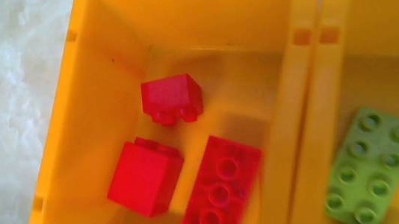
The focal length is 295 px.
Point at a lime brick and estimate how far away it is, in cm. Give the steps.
Position in the image: (368, 170)
Edges: (344, 221), (392, 115)
Apparent span = √((392 − 344)² + (221 − 115)²) = 116 px
Physical span ≈ 6.2 cm
Distance from the camera = focal length × physical span / apparent span = 295 × 6.2 / 116 = 15.8 cm
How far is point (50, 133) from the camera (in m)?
0.151
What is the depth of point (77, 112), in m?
0.159
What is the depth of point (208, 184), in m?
0.175
